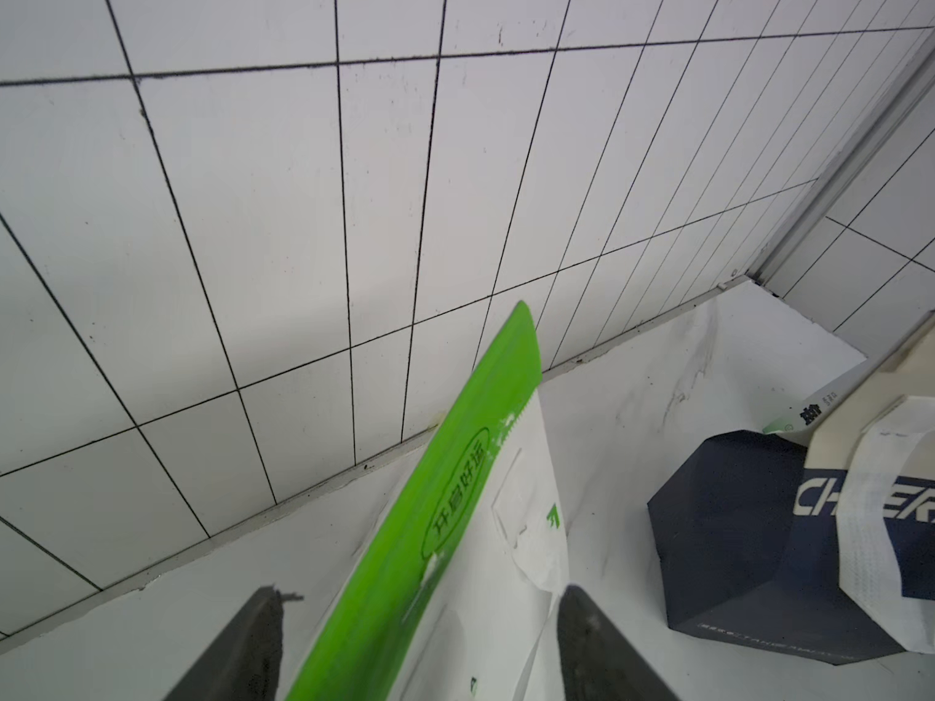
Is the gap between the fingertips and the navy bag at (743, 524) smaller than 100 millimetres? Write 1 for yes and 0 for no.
0
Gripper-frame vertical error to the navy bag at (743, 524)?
109 millimetres down
